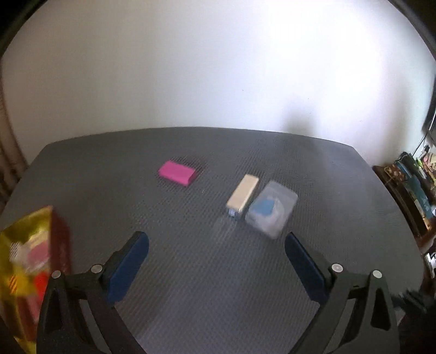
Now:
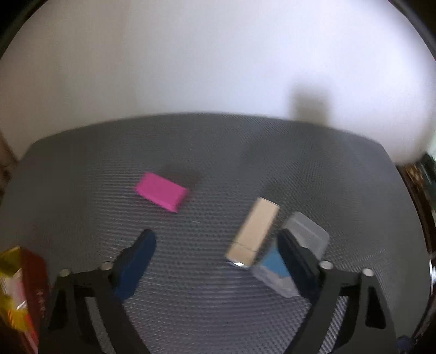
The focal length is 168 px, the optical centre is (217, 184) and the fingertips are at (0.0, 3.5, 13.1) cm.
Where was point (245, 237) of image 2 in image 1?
[236, 198]
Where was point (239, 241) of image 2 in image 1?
[233, 198]
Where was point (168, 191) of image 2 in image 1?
[182, 172]
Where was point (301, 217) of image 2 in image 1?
[276, 185]
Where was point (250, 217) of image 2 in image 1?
[239, 185]
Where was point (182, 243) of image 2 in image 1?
[193, 203]
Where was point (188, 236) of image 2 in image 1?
[197, 199]
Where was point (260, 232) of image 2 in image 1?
[247, 194]
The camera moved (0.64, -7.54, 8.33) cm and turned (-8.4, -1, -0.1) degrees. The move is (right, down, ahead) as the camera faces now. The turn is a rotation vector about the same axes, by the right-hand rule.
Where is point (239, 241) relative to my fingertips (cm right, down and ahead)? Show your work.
Same point in image 1: (233, 198)
Lens distortion: small
Without the rotation = (233, 198) rotated by (8.4, 1, 0.1) degrees = (236, 173)
Disparity in y = 173 - 241 = -68 px
Pixels from centre = 173 - 184 = -11 px
Depth = (focal length * move down - pixels from centre * move ahead) / disparity = (168 * (-7.54) - (-11) * 8.33) / (-68) = (-1266.72 - (-91.63)) / (-68) = -1175.09 / (-68) = 17.3 cm
Right of the camera: about 2.4 cm
Down from the camera: about 6.1 cm
From the fingertips = (right, down, depth) - fingertips = (2.4, 6.1, 17.3) - (0.0, 3.5, 13.1) = (2.4, 2.6, 4.2) cm
Would closing now pinch that exact spot? no
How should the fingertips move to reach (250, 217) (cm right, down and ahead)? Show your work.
Same point in image 1: (239, 185)
Lens distortion: small
Without the rotation = (239, 185) rotated by (8.4, 1, 0.1) degrees = (242, 160)
Disparity in y = 160 - 217 = -57 px
Pixels from centre = 160 - 184 = -24 px
Depth = (focal length * move down - pixels from centre * move ahead) / disparity = (168 * (-7.54) - (-24) * 8.33) / (-57) = (-1266.72 - (-199.92)) / (-57) = -1066.8 / (-57) = 18.7 cm
Right of the camera = (x - centre x) * depth / focal length = (250 - 217) * 18.7 / 168 = 3.7 cm
Down from the camera = (y - centre y) * depth / focal length = (217 - 184) * 18.7 / 168 = 3.7 cm
From the fingertips = (right, down, depth) - fingertips = (3.7, 3.7, 18.7) - (0.0, 3.5, 13.1) = (3.7, 0.2, 5.6) cm
Would closing now pinch that exact spot? no
